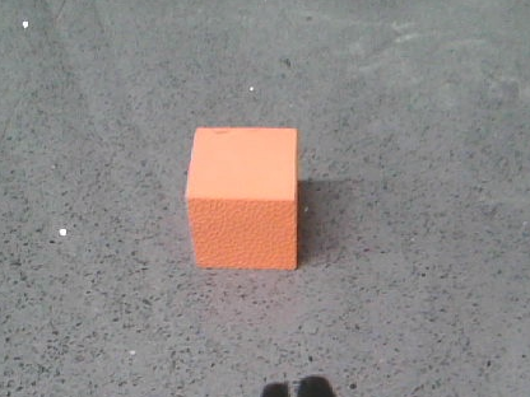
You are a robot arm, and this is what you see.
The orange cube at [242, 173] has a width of 57 millimeters.
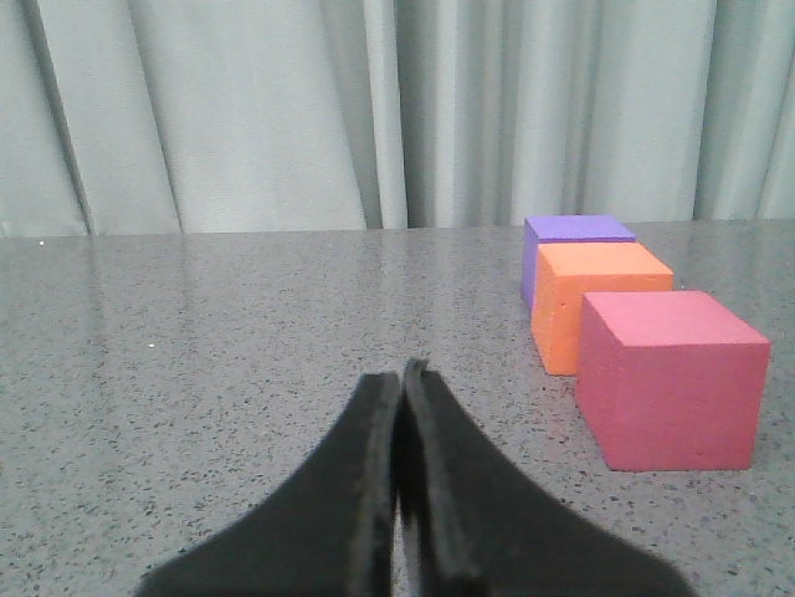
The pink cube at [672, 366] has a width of 80 millimeters.
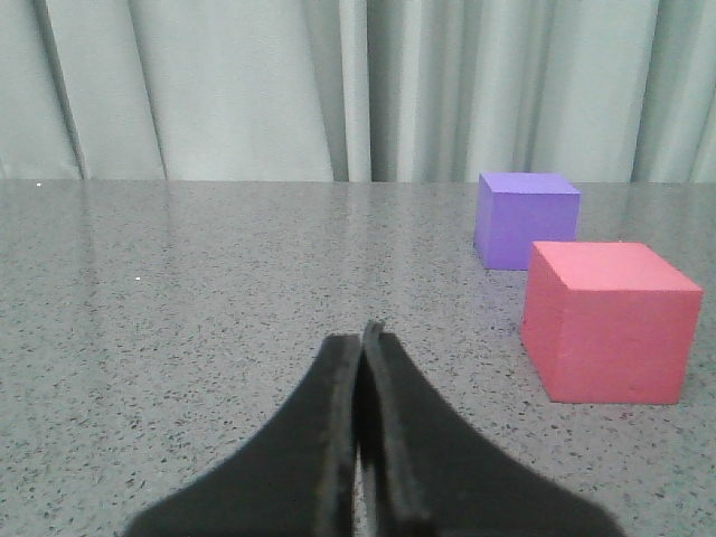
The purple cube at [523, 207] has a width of 76 millimeters.
